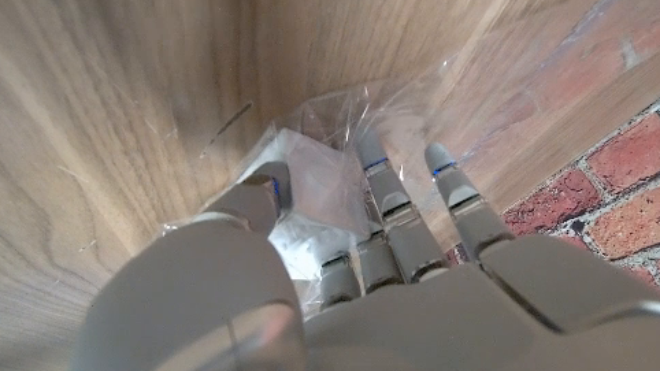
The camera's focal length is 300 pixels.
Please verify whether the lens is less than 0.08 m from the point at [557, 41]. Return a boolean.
false
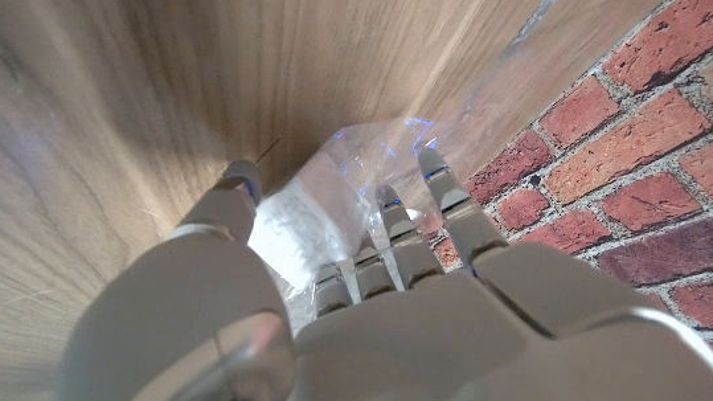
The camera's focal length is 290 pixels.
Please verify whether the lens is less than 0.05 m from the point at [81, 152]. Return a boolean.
false
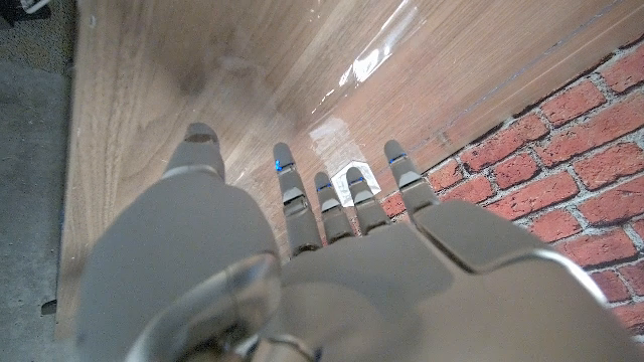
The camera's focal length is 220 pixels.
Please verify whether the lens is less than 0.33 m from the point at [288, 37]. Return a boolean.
true
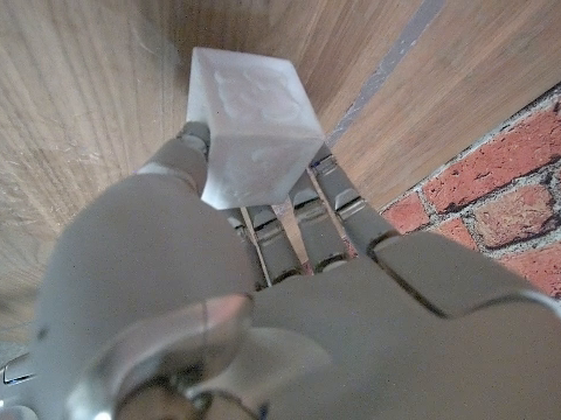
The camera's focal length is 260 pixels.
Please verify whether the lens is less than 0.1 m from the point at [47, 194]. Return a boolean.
false
